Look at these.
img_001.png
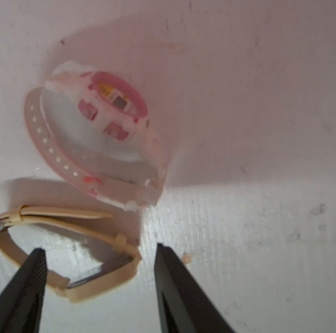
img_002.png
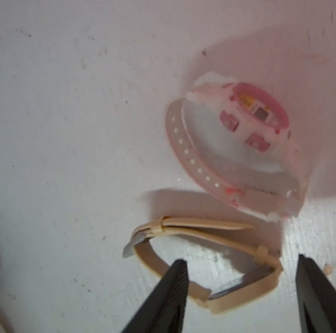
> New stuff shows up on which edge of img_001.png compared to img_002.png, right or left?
right
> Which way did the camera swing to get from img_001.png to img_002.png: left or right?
left
